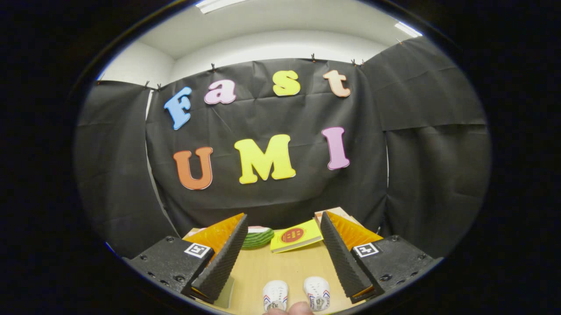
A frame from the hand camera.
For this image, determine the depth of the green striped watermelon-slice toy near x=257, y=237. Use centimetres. 57.7
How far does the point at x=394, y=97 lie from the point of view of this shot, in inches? 27.4
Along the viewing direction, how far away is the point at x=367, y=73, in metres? 0.822
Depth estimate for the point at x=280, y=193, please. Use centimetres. 81.2
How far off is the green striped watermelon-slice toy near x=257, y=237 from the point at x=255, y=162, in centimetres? 47.1
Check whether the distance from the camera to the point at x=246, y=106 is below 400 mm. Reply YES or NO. NO.
